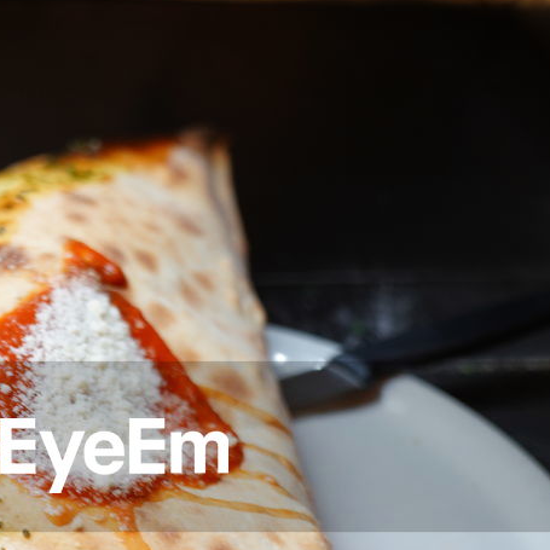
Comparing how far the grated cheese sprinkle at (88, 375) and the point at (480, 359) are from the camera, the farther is the point at (480, 359).
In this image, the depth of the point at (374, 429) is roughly 75.3 centimetres.
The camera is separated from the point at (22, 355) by 65.0 centimetres.
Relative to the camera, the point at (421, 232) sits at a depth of 97.0 centimetres.
